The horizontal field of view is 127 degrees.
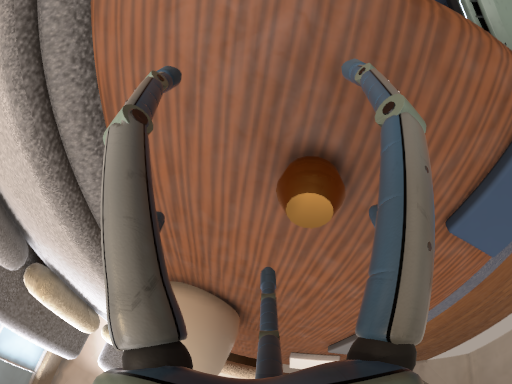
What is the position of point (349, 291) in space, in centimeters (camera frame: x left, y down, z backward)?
(-19.5, 20.8, -42.6)

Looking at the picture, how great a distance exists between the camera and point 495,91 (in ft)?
0.466

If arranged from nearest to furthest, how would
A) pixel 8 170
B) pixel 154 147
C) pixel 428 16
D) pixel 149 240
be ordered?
pixel 149 240, pixel 428 16, pixel 154 147, pixel 8 170

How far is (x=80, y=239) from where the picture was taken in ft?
1.648

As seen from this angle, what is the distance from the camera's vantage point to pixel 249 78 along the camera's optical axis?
0.720 ft

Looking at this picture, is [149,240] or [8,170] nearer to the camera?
[149,240]

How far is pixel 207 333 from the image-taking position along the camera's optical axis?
18.69 inches

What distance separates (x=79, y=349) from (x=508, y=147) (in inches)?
105.67

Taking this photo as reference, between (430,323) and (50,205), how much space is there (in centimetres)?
249.5

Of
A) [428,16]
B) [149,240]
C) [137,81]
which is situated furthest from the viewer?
[137,81]

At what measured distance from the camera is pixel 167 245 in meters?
0.460

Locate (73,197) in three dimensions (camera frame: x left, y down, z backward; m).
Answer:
(0.445, 0.013, -0.443)

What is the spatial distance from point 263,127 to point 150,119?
18.9 cm

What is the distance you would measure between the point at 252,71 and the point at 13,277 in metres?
1.692

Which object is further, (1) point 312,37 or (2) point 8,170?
(2) point 8,170

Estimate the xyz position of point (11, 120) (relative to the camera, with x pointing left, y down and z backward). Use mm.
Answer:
(490, -143, -260)

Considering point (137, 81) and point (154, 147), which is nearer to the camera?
point (137, 81)

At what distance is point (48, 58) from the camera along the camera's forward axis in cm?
26.1

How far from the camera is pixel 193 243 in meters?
0.429

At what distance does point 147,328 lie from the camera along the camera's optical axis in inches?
1.31

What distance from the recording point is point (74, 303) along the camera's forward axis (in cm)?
105.5

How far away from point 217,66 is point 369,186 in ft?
0.744

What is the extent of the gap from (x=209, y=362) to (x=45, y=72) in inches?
28.54
